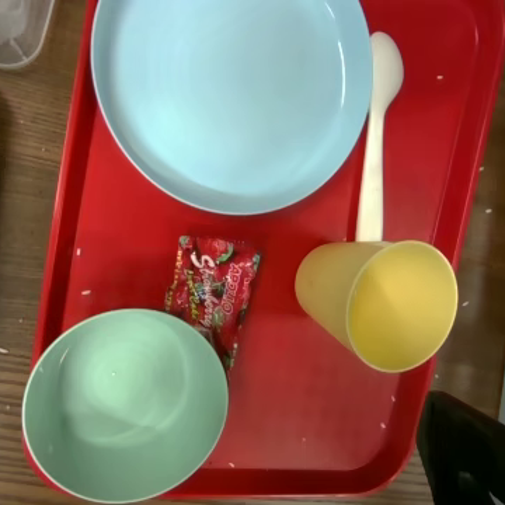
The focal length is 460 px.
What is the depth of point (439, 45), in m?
0.340
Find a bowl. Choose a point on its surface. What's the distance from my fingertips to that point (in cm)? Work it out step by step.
Where the fingertips would meet: at (196, 414), depth: about 9.5 cm
Bowl: at (126, 392), depth: about 31.0 cm
Forward = object depth - fingertip depth = 31.0 - 9.5 = 21.5 cm
Right of the fingertips: about -5.0 cm
Down from the fingertips: about 6.1 cm
Straight-line distance = sqrt(forward^2 + right^2 + down^2) = sqrt(21.5^2 + (-5.0)^2 + 6.1^2) = 22.9 cm
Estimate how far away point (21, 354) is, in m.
0.294
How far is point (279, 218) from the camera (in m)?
0.324
